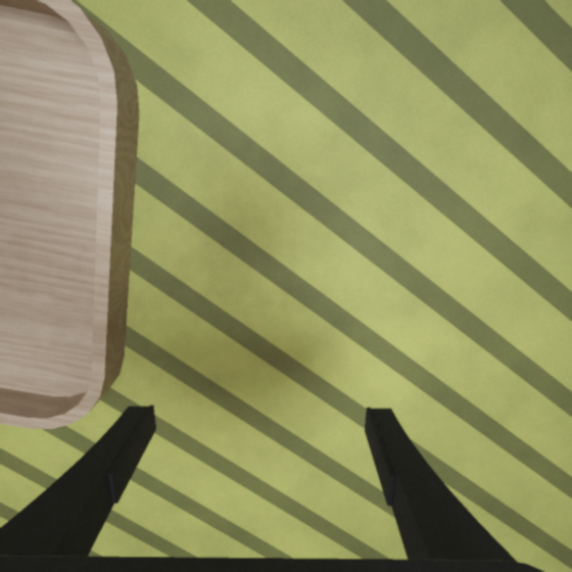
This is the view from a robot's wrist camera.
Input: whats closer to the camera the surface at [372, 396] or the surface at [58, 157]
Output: surface at [58, 157]
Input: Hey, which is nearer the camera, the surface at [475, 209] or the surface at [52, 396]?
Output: surface at [475, 209]
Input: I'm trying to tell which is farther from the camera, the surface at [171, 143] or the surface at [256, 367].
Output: surface at [256, 367]
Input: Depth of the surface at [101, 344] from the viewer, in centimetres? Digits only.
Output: 19.0
